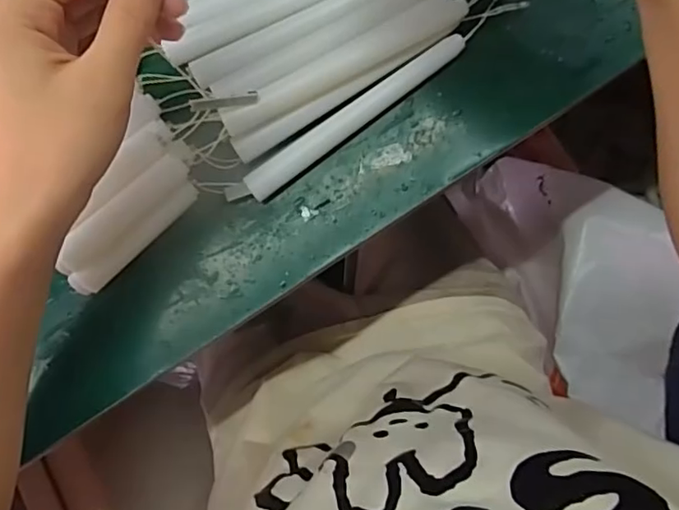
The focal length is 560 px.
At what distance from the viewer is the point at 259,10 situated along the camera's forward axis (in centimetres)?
33.4

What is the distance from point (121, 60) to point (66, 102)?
2.7cm

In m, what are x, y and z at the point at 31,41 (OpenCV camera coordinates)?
(-0.116, -0.081, 0.211)

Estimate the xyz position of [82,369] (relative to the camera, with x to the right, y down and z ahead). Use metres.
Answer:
(-0.156, 0.070, 0.339)

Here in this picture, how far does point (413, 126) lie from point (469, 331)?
0.274 metres

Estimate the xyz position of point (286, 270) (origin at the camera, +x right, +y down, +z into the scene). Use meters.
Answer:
(-0.032, 0.009, 0.333)

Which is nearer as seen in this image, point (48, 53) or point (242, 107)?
point (48, 53)

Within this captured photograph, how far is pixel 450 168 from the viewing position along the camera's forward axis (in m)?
0.324

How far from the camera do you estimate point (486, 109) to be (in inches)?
12.93

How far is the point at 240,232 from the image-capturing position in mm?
334

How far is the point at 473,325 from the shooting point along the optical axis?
1.786ft

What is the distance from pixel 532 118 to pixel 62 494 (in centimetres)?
66.7

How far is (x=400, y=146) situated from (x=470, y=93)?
2.08 inches

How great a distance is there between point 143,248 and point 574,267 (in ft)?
1.811

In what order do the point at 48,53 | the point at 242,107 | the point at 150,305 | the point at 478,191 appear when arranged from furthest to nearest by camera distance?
1. the point at 478,191
2. the point at 150,305
3. the point at 242,107
4. the point at 48,53

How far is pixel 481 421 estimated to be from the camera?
0.336 metres

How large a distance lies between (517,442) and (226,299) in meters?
0.182

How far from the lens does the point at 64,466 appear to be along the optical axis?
0.673 m

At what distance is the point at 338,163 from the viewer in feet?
1.090

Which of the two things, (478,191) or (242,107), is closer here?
(242,107)

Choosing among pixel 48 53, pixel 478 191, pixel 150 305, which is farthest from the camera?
pixel 478 191

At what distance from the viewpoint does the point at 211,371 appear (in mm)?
622

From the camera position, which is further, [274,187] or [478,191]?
[478,191]
